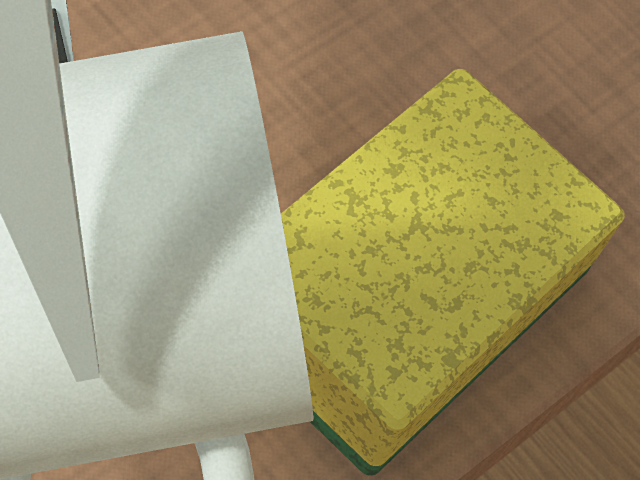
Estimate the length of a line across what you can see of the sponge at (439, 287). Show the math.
Physical size: about 7.2 cm
Edges: (330, 173), (502, 353)
Size in the image = sqrt((502 - 330)^2 + (353 - 173)^2) = 249 px
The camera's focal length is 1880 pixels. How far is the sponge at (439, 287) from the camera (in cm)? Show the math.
Distance = focal length * physical size / size in the image = 1880 * 7.2 / 249 = 54.4 cm
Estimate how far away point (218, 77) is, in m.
0.346
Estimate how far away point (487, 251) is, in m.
0.521
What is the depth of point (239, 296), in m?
0.335
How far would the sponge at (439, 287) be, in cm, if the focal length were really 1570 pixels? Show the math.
Distance = focal length * physical size / size in the image = 1570 * 7.2 / 249 = 45.4 cm
